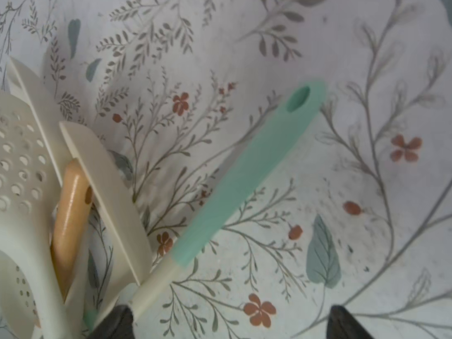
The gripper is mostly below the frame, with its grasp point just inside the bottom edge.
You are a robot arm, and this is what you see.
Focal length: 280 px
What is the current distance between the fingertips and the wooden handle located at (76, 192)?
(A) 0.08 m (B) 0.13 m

(B)

